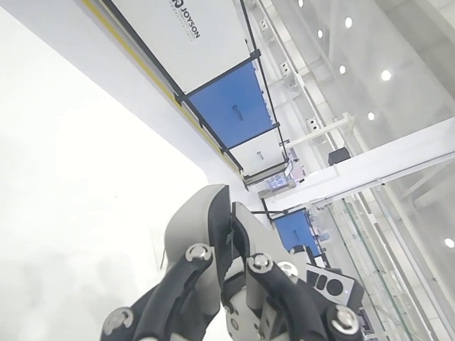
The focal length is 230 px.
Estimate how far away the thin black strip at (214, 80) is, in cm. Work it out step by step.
Real span ≈ 81.6 cm
Opposite edges: (185, 99), (259, 52)
Span in the image = √((259 − 185)² + (99 − 52)²) = 88 px
Distance from the camera = focal length × real span / span in the image = 230 × 81.6 / 88 = 213.3 cm
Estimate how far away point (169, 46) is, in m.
1.783
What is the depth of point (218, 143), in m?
3.150
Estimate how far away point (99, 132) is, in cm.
35.7
